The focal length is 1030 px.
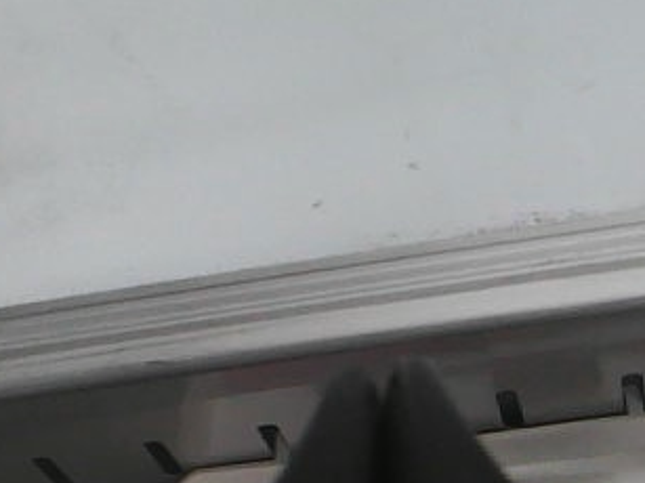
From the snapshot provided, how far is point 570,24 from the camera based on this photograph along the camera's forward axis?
210 mm

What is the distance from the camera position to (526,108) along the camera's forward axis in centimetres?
21.2

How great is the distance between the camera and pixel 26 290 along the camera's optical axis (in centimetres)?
23.5

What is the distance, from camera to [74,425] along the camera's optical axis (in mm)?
348

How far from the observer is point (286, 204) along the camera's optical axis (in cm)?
22.3

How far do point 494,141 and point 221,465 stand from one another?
0.20 meters

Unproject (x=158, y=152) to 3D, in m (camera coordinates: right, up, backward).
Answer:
(-0.036, 0.020, -0.229)

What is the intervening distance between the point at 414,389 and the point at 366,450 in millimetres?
14

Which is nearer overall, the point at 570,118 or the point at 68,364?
the point at 570,118

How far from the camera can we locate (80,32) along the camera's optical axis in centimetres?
23.3

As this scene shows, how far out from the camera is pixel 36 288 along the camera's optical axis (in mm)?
234

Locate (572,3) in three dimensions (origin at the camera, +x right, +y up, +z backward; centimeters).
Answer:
(5.2, 5.0, -20.9)

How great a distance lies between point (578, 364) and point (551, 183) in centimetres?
12.1

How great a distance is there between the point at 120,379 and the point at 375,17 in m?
0.10

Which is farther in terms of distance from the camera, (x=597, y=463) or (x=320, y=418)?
(x=597, y=463)

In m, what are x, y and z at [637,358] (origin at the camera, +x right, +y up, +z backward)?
(0.096, -0.035, -0.312)

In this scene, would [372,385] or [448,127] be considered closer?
[372,385]

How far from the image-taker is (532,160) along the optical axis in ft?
0.69

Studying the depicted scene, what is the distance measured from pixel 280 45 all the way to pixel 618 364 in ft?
0.52

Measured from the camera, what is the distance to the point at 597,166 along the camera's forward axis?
0.684 feet

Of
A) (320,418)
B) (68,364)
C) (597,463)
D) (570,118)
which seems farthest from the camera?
(597,463)

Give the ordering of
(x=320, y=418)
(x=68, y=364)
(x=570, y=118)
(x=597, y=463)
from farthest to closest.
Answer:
(x=597, y=463), (x=68, y=364), (x=570, y=118), (x=320, y=418)
